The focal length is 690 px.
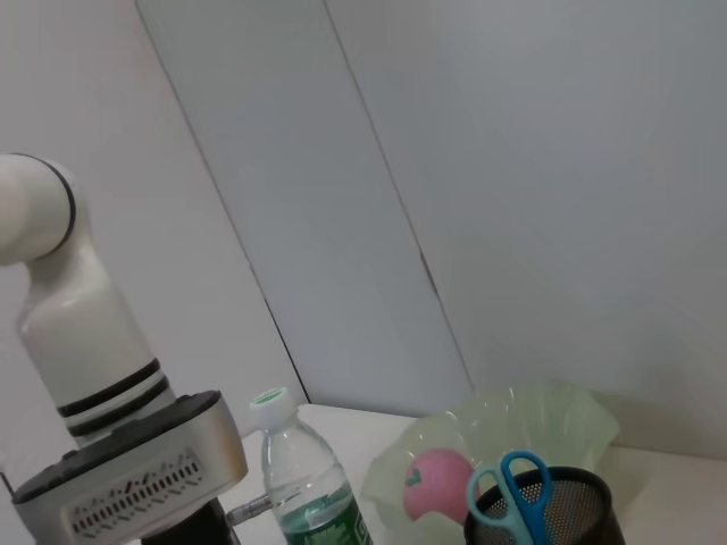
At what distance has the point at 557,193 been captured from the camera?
1.788 ft

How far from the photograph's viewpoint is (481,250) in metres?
0.635

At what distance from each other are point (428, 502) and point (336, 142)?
38.0 cm

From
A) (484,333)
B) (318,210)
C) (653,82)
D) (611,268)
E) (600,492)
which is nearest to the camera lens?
(600,492)

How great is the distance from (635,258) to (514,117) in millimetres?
143

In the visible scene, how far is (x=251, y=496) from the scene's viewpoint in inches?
31.26

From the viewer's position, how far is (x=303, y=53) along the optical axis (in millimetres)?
715

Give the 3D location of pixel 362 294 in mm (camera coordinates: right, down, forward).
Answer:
(-10, 25, 819)

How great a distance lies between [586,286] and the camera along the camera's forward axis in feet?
1.843

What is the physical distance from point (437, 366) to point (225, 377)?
14.41 inches

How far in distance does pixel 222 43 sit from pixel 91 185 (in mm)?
256

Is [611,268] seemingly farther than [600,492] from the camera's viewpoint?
Yes

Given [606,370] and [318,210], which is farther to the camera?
[318,210]

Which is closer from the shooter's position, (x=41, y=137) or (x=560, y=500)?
(x=560, y=500)

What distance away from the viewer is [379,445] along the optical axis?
794 mm

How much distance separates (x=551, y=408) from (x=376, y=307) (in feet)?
0.840

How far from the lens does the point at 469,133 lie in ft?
1.926

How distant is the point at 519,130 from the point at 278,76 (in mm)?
327

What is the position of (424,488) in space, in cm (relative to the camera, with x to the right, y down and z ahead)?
(4.3, 17.5, 56.2)

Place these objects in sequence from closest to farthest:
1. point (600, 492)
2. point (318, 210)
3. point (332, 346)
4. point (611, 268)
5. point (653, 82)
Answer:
1. point (600, 492)
2. point (653, 82)
3. point (611, 268)
4. point (318, 210)
5. point (332, 346)

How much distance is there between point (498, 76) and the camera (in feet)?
1.776

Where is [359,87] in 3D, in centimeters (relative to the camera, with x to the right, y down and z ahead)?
(-1.1, -18.1, 67.1)

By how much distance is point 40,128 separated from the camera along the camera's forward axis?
870mm
